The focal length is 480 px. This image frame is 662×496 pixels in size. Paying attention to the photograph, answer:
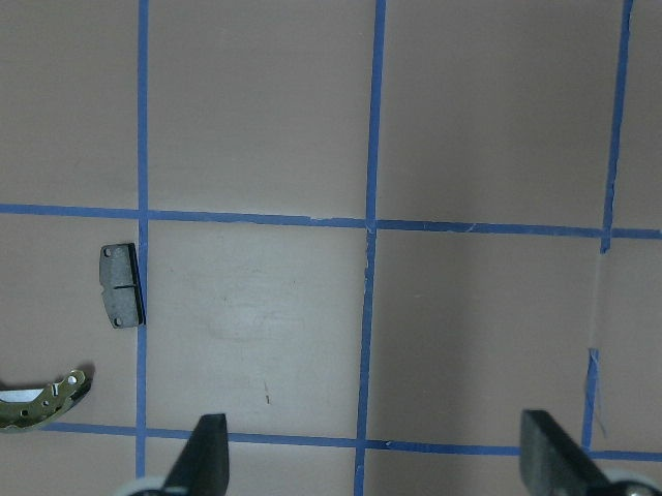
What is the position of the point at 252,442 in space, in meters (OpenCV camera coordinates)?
(-0.090, 0.214, 0.521)

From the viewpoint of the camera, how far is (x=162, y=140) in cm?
49.5

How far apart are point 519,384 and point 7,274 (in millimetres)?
560

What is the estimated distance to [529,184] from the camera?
0.49 meters

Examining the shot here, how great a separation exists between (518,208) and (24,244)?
0.52 meters

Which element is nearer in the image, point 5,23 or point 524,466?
point 524,466

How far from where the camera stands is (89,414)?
1.716 ft

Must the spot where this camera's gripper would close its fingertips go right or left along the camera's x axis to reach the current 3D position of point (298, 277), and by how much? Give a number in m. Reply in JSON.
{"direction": "left", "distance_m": 0.051}

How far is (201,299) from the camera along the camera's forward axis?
509mm

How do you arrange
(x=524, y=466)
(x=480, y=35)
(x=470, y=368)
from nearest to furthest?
(x=524, y=466), (x=480, y=35), (x=470, y=368)

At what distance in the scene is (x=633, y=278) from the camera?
496 mm

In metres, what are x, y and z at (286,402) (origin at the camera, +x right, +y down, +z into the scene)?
(-0.054, 0.168, 0.516)

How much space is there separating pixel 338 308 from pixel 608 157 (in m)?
0.32

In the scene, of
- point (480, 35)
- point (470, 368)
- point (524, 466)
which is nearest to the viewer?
point (524, 466)

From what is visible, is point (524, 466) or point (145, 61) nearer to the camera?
point (524, 466)

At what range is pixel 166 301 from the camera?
0.51 metres

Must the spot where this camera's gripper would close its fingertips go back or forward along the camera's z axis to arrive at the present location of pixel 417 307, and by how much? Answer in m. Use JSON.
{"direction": "forward", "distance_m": 0.344}

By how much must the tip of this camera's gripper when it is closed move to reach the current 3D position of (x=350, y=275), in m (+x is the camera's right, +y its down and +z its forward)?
(0.003, -0.029, 0.342)

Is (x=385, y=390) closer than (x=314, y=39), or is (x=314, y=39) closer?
(x=314, y=39)

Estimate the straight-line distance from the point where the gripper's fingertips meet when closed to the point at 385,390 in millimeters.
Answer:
367

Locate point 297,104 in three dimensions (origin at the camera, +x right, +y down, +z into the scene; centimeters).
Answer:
(-3.9, -14.5, 48.8)

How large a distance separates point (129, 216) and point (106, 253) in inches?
1.81

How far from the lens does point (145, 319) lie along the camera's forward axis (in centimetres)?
51.1

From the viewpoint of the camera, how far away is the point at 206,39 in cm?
48.4

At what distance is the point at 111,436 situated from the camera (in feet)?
1.72

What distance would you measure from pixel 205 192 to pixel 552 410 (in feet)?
1.43

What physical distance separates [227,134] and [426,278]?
0.837 ft
